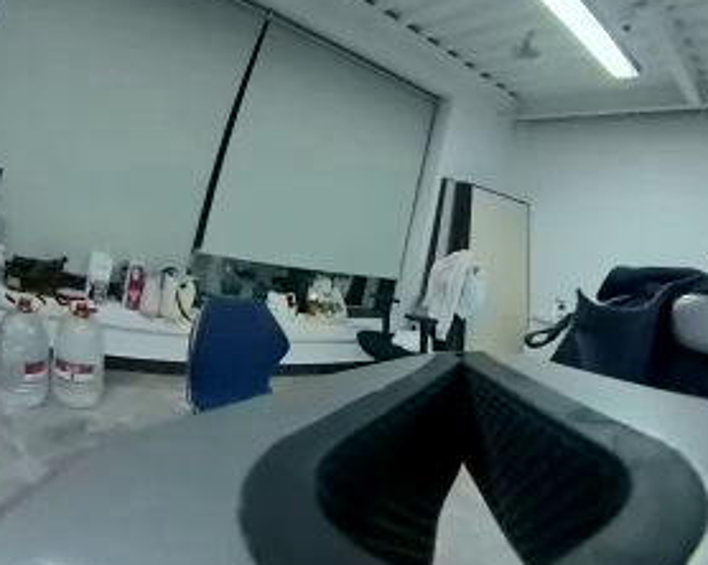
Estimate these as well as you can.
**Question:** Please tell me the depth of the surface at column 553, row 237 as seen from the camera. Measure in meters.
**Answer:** 3.501 meters.

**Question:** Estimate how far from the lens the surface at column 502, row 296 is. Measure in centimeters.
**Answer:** 355.9 centimeters.

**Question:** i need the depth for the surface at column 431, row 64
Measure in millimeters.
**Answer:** 3058 millimeters.

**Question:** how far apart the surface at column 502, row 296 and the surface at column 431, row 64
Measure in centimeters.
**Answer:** 232.9 centimeters.

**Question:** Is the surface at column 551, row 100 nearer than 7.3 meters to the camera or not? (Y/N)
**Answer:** Y.

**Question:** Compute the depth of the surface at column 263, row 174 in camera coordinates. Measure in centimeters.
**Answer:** 292.1 centimeters.

